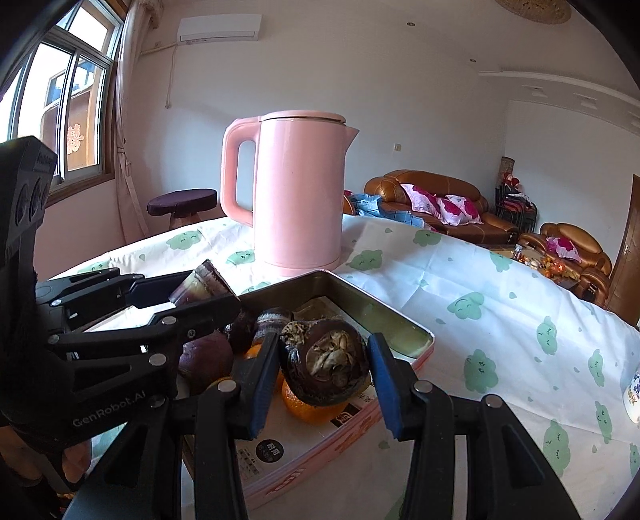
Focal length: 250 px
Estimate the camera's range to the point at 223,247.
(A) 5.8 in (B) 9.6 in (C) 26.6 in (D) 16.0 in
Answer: (D) 16.0 in
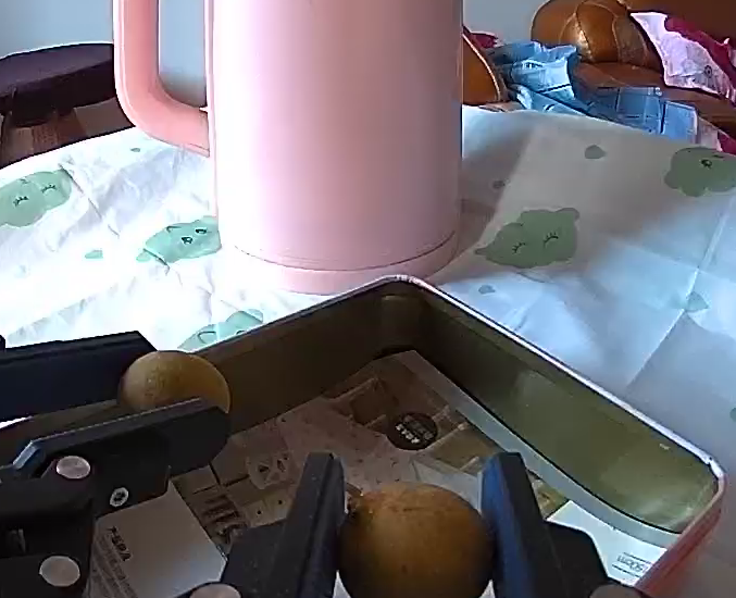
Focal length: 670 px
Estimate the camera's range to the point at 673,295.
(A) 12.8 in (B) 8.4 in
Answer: (A) 12.8 in
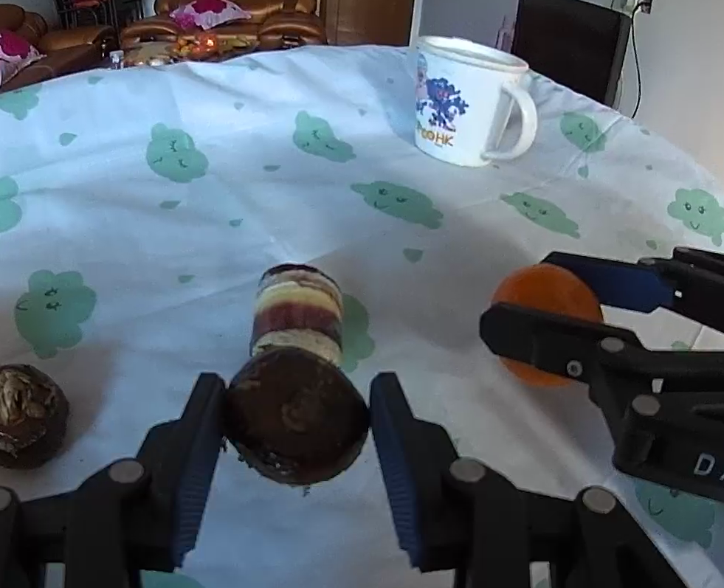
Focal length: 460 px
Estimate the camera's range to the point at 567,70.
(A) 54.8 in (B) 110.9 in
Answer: (A) 54.8 in
